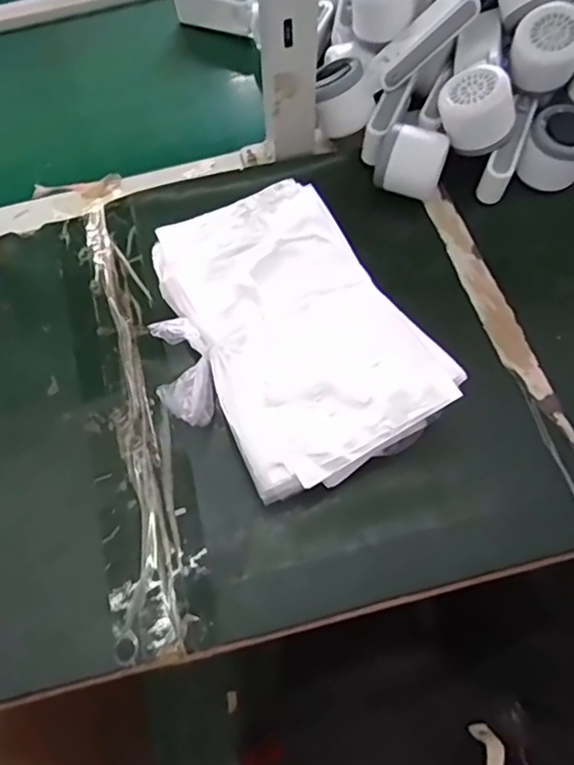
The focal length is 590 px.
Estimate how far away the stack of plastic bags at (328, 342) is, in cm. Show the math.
Edge pixels: (215, 209), (376, 457)
Actual span: about 23.9 cm
Span in the image = sqrt((376 - 215)^2 + (457 - 209)^2) = 296 px
Depth = focal length * actual span / span in the image = 590 * 23.9 / 296 = 47.6 cm
